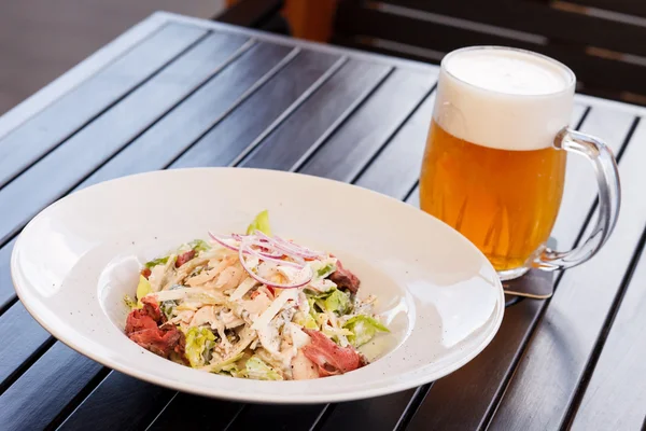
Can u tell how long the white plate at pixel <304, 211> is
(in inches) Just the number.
11.3

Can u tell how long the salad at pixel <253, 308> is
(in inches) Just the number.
5.7

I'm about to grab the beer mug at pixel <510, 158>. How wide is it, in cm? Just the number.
11.8

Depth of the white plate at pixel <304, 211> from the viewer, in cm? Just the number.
87.5

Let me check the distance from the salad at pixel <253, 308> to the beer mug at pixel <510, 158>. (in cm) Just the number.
20.1

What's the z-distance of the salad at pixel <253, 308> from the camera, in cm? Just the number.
76.4

